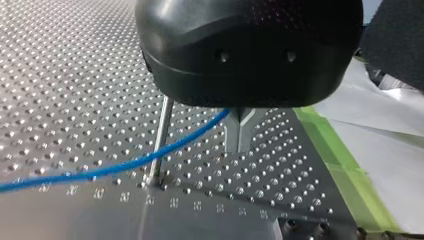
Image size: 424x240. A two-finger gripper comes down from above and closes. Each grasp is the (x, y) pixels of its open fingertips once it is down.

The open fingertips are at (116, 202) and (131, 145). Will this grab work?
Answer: No

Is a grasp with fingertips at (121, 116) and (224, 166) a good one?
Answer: Yes

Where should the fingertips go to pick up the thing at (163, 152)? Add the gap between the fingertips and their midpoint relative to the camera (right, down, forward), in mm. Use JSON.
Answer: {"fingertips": [[114, 165], [211, 177]], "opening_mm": 81, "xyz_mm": [-42, 35, 254]}

